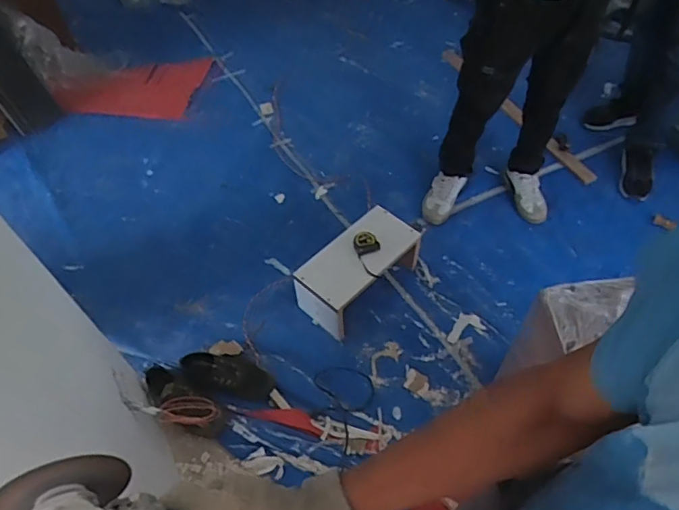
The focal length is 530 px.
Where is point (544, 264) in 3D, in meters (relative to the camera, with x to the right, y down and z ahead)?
(0.648, 0.030, 1.652)

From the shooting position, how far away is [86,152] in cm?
207.3

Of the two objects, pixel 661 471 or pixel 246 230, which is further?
pixel 246 230

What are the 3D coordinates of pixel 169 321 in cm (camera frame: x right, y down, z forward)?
(-51.2, 20.1, 161.0)

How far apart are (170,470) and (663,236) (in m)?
1.604

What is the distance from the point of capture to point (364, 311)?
1.570 m

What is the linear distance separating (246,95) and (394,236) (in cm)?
106.4

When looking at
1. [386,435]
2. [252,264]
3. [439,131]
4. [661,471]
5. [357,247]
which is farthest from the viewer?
[439,131]

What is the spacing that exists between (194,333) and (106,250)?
47.7 centimetres

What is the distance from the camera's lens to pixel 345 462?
1318 millimetres

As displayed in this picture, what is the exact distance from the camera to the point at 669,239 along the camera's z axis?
164.4 cm

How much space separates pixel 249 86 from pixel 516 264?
1359 mm

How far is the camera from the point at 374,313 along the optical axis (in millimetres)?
1572

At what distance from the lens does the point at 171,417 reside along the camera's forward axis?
1261 mm

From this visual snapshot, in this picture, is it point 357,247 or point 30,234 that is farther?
point 30,234

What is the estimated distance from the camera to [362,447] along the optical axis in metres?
1.344

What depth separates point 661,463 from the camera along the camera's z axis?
239 millimetres

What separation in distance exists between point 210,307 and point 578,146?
54.15 inches

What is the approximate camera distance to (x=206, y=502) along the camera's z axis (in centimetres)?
40.8

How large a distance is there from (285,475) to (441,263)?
2.575 ft

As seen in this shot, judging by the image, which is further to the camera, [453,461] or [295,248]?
[295,248]

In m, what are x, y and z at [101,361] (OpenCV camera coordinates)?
(-0.512, 0.229, 1.158)

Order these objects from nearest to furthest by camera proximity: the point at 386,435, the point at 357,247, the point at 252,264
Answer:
the point at 386,435
the point at 357,247
the point at 252,264
